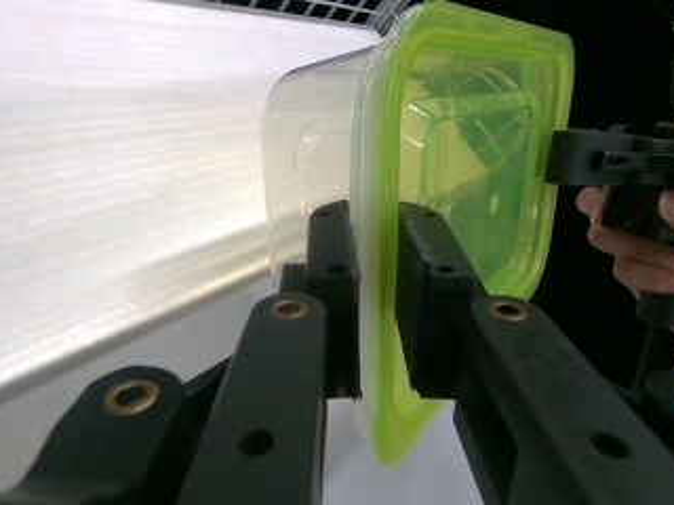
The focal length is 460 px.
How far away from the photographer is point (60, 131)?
31.5 centimetres

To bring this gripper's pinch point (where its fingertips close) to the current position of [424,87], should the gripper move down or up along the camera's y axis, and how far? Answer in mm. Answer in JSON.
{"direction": "up", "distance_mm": 60}

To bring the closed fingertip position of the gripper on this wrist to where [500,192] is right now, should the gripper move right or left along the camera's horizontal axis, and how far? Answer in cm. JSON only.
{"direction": "right", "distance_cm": 7.1}

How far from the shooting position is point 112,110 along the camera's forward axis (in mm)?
336

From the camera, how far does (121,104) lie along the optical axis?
0.34 metres

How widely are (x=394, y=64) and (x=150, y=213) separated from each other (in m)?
0.33

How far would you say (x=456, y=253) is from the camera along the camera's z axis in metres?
0.09

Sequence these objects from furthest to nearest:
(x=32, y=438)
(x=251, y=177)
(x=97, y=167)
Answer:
(x=251, y=177) → (x=97, y=167) → (x=32, y=438)

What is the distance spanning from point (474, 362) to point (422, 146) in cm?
13.0

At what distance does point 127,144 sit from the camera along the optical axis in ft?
1.16

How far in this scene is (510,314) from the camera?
0.250 feet

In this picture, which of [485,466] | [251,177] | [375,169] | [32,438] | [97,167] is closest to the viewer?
[485,466]

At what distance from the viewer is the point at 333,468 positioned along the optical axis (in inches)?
14.78

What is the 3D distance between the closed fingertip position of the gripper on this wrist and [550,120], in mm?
157

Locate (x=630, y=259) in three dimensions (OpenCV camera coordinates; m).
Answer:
(0.168, 0.004, 0.259)

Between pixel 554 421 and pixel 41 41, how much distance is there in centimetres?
35.2

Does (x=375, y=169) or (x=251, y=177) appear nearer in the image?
(x=375, y=169)

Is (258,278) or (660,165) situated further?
(258,278)

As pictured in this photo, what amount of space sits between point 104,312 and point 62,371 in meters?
0.05

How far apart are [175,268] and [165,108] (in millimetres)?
128

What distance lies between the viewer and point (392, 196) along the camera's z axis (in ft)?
0.34

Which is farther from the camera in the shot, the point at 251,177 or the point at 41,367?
the point at 251,177

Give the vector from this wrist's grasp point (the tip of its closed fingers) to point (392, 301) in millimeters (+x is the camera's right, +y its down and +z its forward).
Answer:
(8, 16, 1)

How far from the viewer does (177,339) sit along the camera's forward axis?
1.133 feet

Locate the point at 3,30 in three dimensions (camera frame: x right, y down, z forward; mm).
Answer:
(-199, -133, 272)

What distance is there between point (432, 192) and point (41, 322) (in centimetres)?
26.3

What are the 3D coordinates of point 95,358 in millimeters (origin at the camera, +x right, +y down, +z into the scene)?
(-160, 71, 304)
